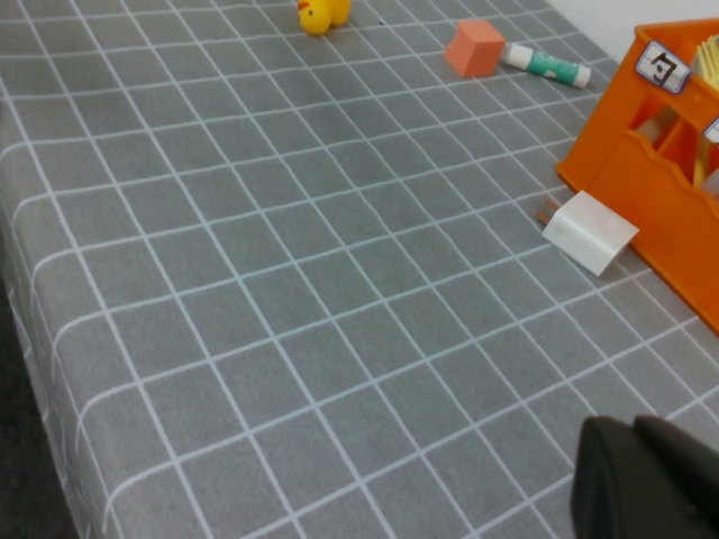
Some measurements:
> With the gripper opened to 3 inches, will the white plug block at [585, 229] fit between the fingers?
Yes
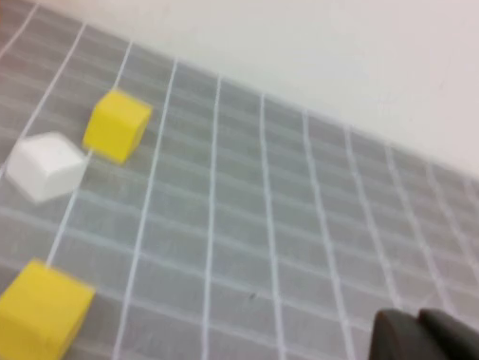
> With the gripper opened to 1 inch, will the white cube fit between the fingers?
No
